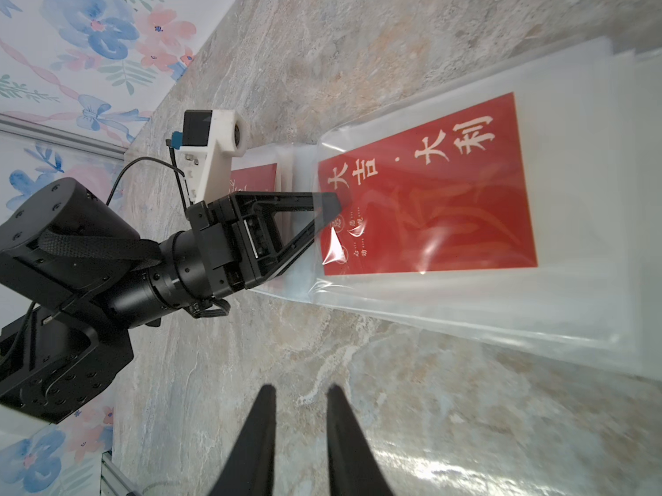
Input: With the gripper opened to 30 cm, will the red card at pixel x=432, y=193 fit between the fingers? (Y/N)
Output: Y
Input: What's the depth of the red card at pixel x=432, y=193 in this frame, in cm? Digits only.
Output: 20.3
